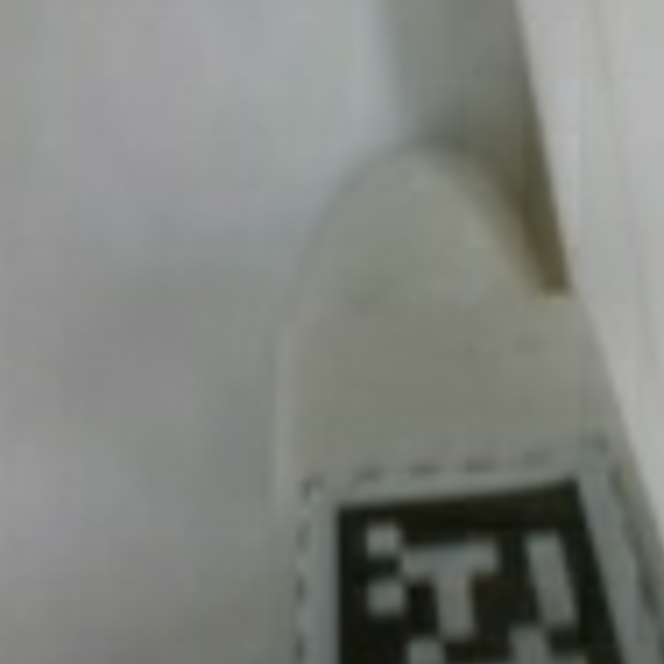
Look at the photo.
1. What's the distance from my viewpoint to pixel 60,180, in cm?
13.9 cm
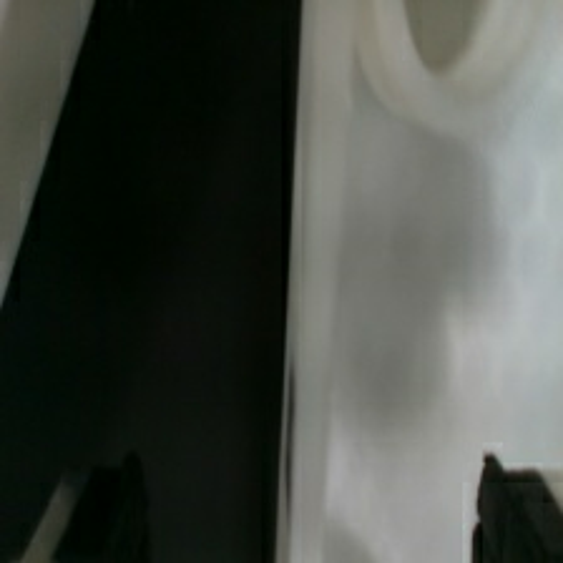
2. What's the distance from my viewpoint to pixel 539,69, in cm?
10.4 cm
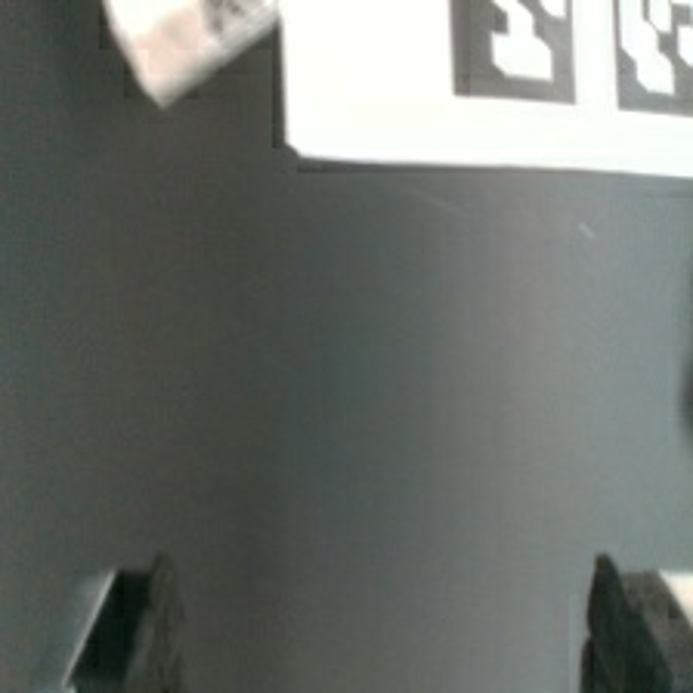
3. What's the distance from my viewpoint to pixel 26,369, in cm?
14.1 cm
